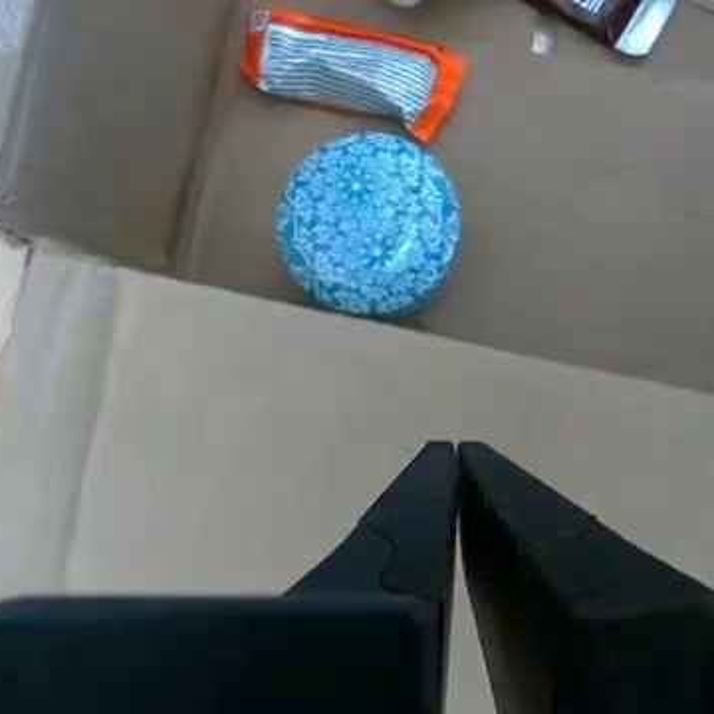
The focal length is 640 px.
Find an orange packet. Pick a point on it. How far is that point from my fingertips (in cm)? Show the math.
Where the fingertips would meet: at (463, 475), depth ≈ 11.0 cm
Orange packet: at (352, 68), depth ≈ 25.2 cm
Forward = object depth - fingertip depth = 25.2 - 11.0 = 14.2 cm
Right of the fingertips ≈ -3.0 cm
Down from the fingertips ≈ -13.5 cm
Distance = √(forward² + right² + down²) = √(14.2² + (-3.0)² + (-13.5)²) = 19.8 cm
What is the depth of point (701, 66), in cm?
25.9
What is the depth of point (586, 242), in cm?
25.5
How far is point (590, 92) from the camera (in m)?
0.259
